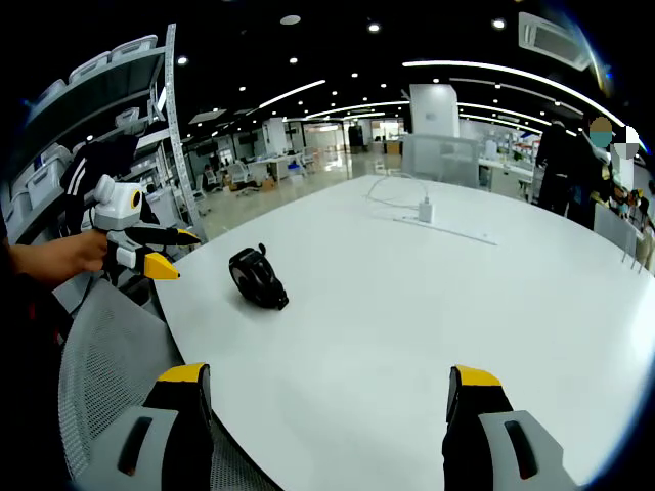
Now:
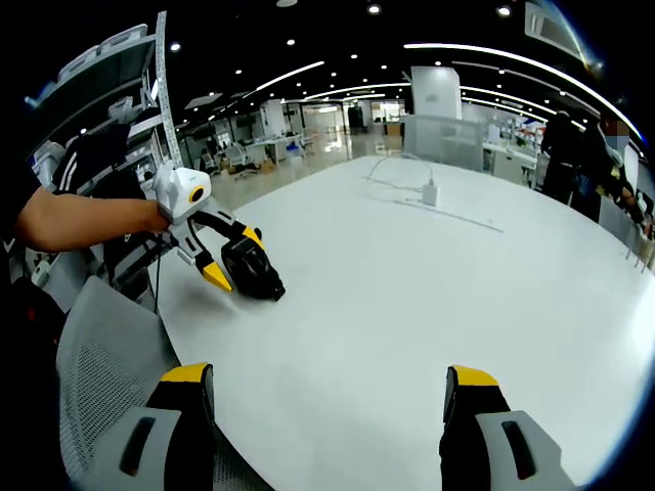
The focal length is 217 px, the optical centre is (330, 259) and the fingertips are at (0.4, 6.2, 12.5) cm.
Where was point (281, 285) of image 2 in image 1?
[285, 295]
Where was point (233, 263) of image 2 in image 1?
[242, 273]
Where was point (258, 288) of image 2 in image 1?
[263, 298]
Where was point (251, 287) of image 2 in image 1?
[257, 297]
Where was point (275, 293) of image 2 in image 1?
[279, 302]
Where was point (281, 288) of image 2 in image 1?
[285, 298]
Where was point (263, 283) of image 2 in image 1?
[268, 293]
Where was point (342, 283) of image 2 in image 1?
[342, 295]
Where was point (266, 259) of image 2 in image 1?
[272, 270]
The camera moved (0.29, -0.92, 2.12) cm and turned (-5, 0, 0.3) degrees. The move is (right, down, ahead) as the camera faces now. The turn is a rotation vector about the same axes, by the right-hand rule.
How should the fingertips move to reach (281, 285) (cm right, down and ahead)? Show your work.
Match in image 1: (285, 295)
Lens distortion: small
Corrected for the turn = (285, 295) rotated by (5, 0, -0.3) degrees = (286, 276)
Disparity in y = 276 − 285 = -9 px, too small to triangulate
Depth ≈ 30.7 cm
Right of the camera ≈ -7.2 cm
Down from the camera ≈ 3.8 cm
Offset = (right, down, depth) − fingertips = (-7.2, 3.8, 30.7) − (0.4, 6.2, 12.5) = (-7.6, -2.4, 18.2) cm
Would closing now pinch that exact spot? no
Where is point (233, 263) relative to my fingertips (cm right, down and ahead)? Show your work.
Match in image 1: (242, 273)
Lens distortion: small
Corrected for the turn = (242, 273) rotated by (5, 0, -0.3) degrees = (242, 255)
Disparity in x = 242 − 233 = 9 px, too small to triangulate
Depth ≈ 29.2 cm
Right of the camera ≈ -14.0 cm
Down from the camera ≈ 0.5 cm
Offset = (right, down, depth) − fingertips = (-14.0, 0.5, 29.2) − (0.4, 6.2, 12.5) = (-14.4, -5.7, 16.7) cm
Would closing now pinch that exact spot? no
